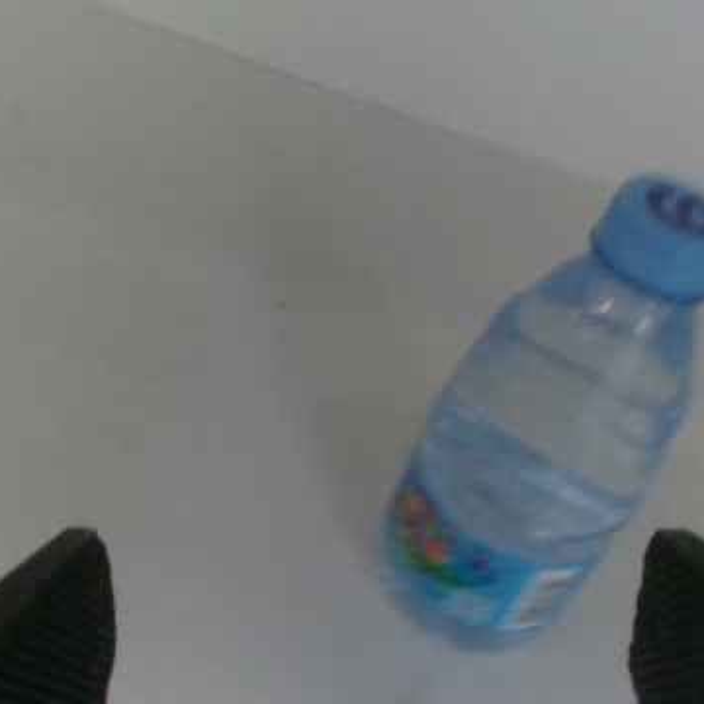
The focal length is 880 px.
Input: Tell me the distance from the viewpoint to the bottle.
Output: Roughly 8.5 inches
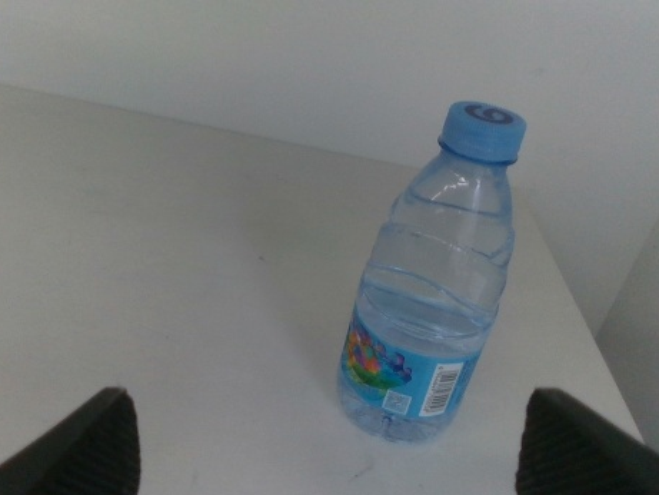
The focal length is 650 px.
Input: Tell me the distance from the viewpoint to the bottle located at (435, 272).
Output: Roughly 10.5 inches
